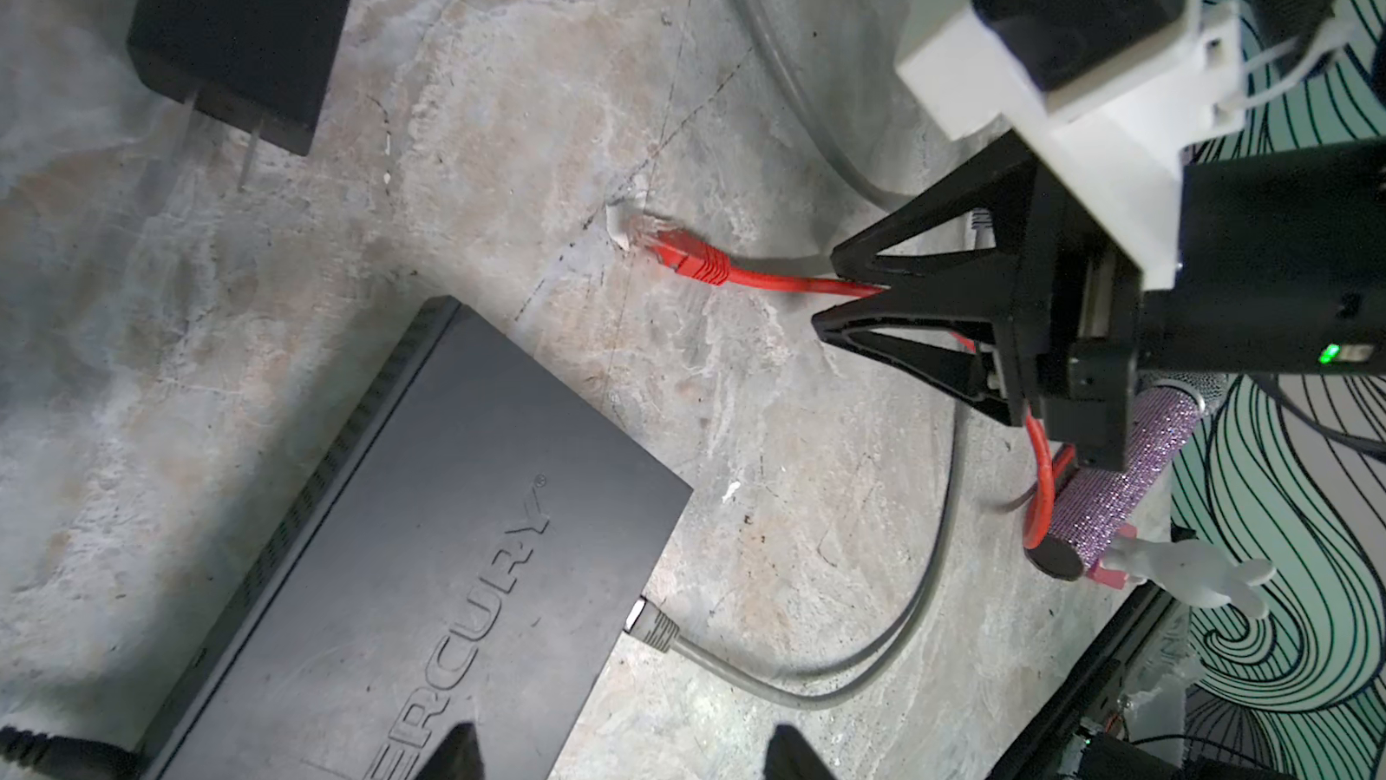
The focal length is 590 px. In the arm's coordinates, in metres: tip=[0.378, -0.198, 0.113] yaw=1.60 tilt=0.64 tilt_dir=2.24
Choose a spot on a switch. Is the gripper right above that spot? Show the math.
Switch: at (388, 602)
Spot straight below the gripper: (465, 586)
Offset right in the image ≈ -0.020 m
Offset up in the image ≈ 0.001 m
Image right, in the arm's axes = (cos(yaw), sin(yaw)) = (cos(1.60), sin(1.60)) = (-0.029, 1.000)
Image up, in the arm's axes = (-sin(yaw), cos(yaw)) = (-1.000, -0.029)
Move = offset right × image right + offset up × image up = -0.020 × (-0.029, 1.000) + 0.001 × (-1.000, -0.029) = (0.000, -0.020) m
Target = tip + move = (0.378, -0.198) + (0.000, -0.020) = (0.378, -0.218) m
Length of the move = √(0.000² + (-0.020)²) = 0.02000 m
Lined up (within 0.02 m)? 0.02000 ≥ 0.02, so no
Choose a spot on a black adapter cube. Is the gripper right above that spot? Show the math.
Black adapter cube: at (246, 8)
Spot straight below the gripper: (465, 586)
Offset right in the image ≈ -0.044 m
Offset up in the image ≈ 0.127 m
Image right, in the arm's axes = (cos(yaw), sin(yaw)) = (cos(1.60), sin(1.60)) = (-0.029, 1.000)
Image up, in the arm's axes = (-sin(yaw), cos(yaw)) = (-1.000, -0.029)
Move = offset right × image right + offset up × image up = -0.044 × (-0.029, 1.000) + 0.127 × (-1.000, -0.029) = (-0.126, -0.048) m
Target = tip + move = (0.378, -0.198) + (-0.126, -0.048) = (0.252, -0.246) m
Length of the move = √((-0.126)² + (-0.048)²) = 0.135 m
Lined up (within 0.02 m)? 0.135 ≥ 0.02, so no
